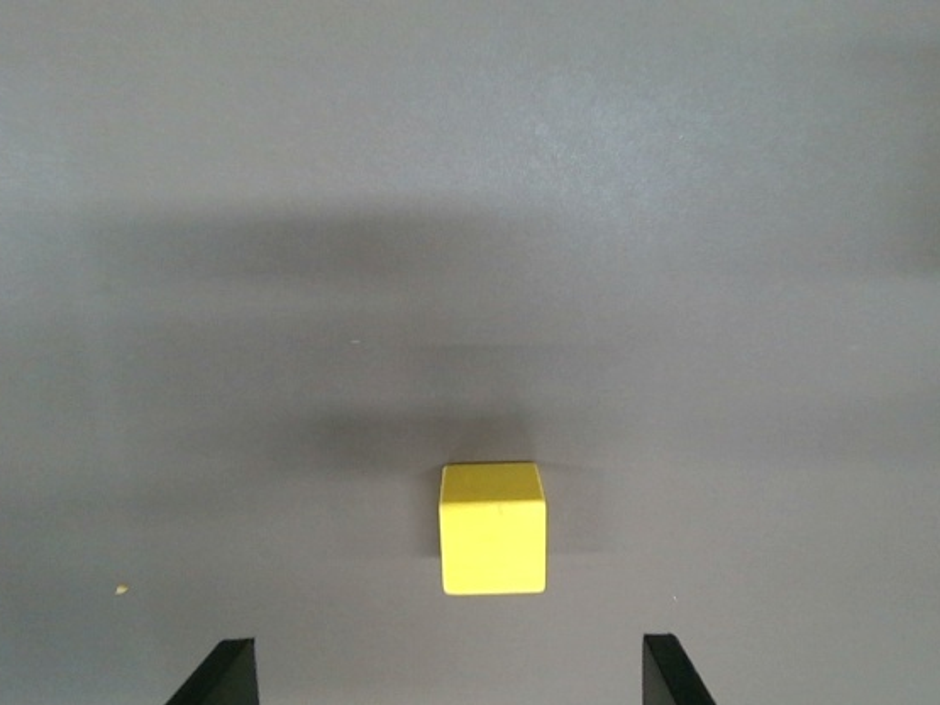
Test: the yellow block at pixel column 493, row 531 width greater than 20mm?
Answer:
Yep
